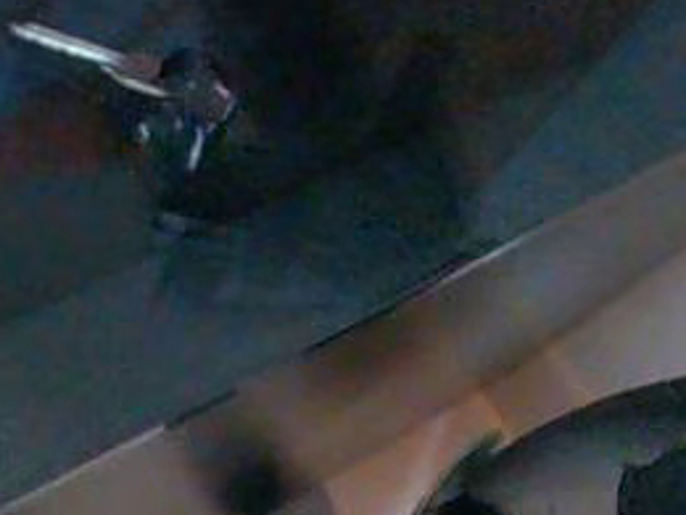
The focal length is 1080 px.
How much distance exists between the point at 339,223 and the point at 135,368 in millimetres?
64

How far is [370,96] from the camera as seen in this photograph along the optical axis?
285 mm

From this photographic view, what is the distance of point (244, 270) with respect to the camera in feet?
0.83

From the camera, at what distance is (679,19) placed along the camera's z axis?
33.0 cm

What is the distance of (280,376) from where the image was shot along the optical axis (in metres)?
0.26

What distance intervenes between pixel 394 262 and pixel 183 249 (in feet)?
0.17

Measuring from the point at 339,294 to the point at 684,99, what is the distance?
12.3cm

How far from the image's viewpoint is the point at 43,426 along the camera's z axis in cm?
22.1

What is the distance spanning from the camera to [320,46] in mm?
287

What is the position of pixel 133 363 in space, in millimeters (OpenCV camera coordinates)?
(-47, 24, 234)

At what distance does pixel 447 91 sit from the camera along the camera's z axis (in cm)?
29.4

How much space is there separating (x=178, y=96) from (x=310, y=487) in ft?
1.75

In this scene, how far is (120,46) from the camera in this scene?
26.7 centimetres

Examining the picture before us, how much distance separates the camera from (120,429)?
0.23 m

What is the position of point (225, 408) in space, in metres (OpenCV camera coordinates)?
(-0.028, 0.036, 0.249)

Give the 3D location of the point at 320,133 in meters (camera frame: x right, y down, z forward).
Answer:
(-0.006, -0.030, 0.276)

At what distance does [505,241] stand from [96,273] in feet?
0.34
